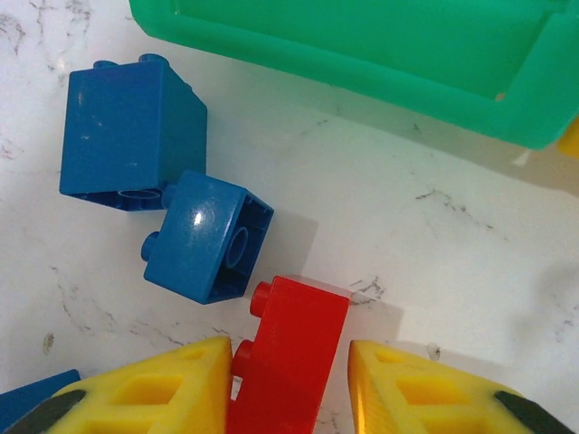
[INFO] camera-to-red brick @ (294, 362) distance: 8.9 cm
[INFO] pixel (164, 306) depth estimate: 12.4 cm
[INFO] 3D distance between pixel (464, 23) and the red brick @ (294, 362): 8.7 cm
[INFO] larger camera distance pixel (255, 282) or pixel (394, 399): pixel (255, 282)
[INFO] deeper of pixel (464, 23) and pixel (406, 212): pixel (406, 212)
